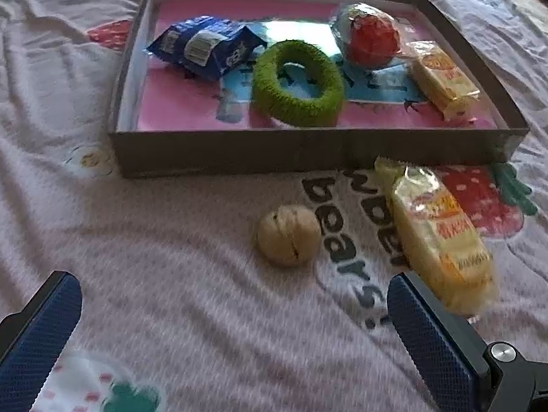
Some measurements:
The small beige ball is approximately 0.03 m in width.
Between the yellow snack packet near 444,247 and the tray, the one that comes first in depth is the yellow snack packet.
